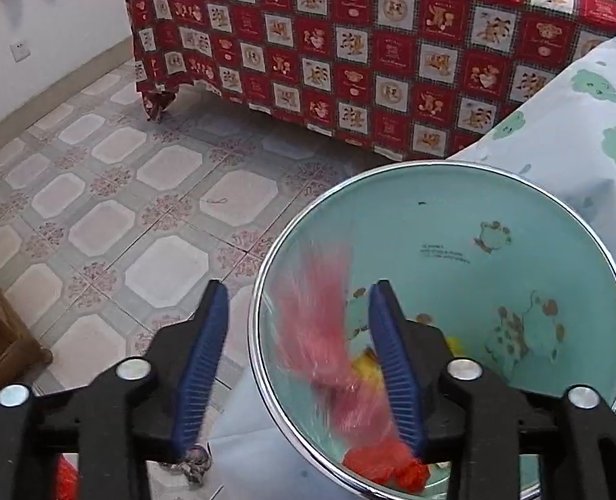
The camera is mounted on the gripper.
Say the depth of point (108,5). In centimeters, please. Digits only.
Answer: 168.1
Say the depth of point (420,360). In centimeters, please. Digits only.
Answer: 8.8
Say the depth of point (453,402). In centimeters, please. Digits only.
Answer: 7.5
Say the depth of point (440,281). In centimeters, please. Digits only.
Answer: 35.5
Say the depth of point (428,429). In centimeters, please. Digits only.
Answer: 6.9
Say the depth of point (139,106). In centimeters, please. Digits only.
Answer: 156.1
